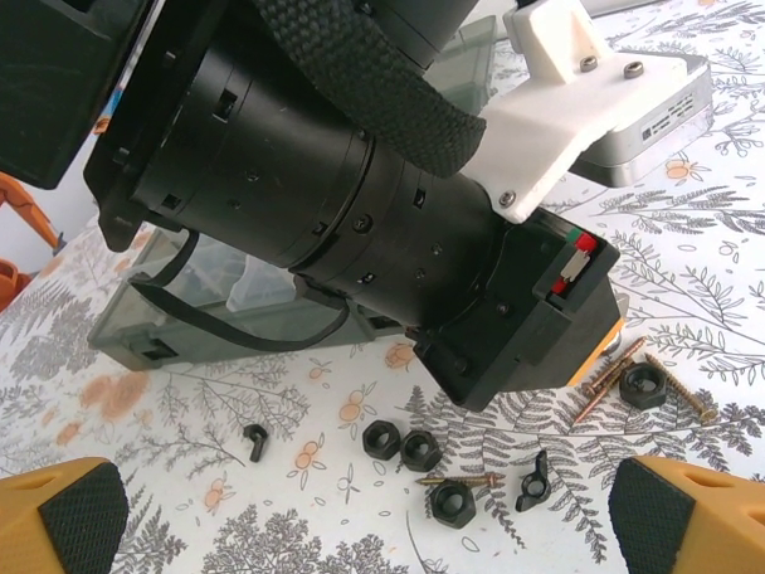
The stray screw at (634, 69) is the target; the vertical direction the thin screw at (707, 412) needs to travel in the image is up.
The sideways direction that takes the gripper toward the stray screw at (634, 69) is right.
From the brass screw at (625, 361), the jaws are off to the left as seen in the photo.
